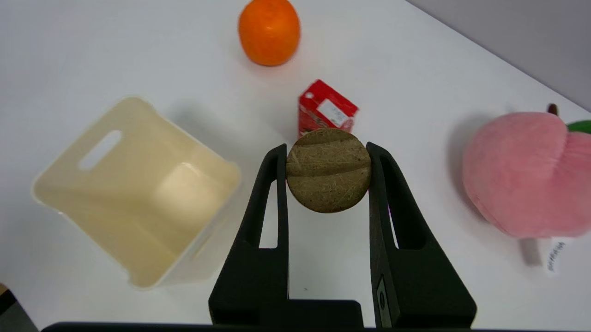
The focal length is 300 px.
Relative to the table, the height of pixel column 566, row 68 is 37 millimeters.
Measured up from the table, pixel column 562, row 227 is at 62 millimeters.
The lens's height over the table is 317 millimeters.
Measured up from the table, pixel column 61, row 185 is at 107 millimeters.
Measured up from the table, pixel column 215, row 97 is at 0 millimeters.
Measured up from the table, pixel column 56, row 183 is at 110 millimeters.
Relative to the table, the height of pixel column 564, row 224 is 64 millimeters.
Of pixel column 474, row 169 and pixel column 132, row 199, pixel column 474, row 169 is higher.
